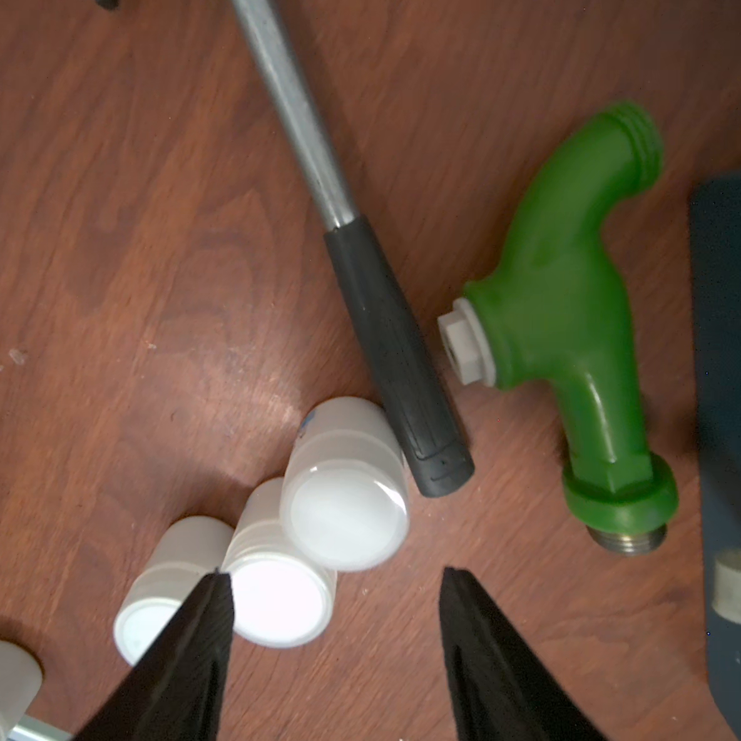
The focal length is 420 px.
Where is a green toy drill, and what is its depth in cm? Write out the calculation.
Location: (559, 327)
Edges: (441, 336), (632, 328)
Size in pixels = √((632 − 441)² + (336 − 328)²) = 191 px
Real size ≈ 4.6 cm
Depth = focal length × real size / size in pixels = 420 × 4.6 / 191 = 10.1 cm
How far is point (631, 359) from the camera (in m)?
0.106
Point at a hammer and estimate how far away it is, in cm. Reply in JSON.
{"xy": [383, 340], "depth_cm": 11.5}
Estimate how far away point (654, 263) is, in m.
0.116
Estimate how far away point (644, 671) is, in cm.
16.6
